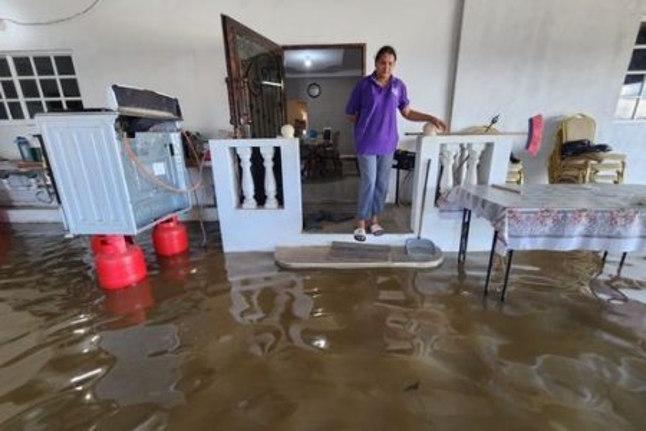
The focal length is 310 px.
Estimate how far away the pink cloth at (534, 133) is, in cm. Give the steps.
Endpoints: (537, 114), (533, 156)
Actual span ≈ 31.0 cm
Span in pixels = √((537 − 533)² + (156 − 114)²) = 42 px
Depth = focal length × actual span ÷ span in pixels = 310 × 31.0 ÷ 42 = 228.8 cm
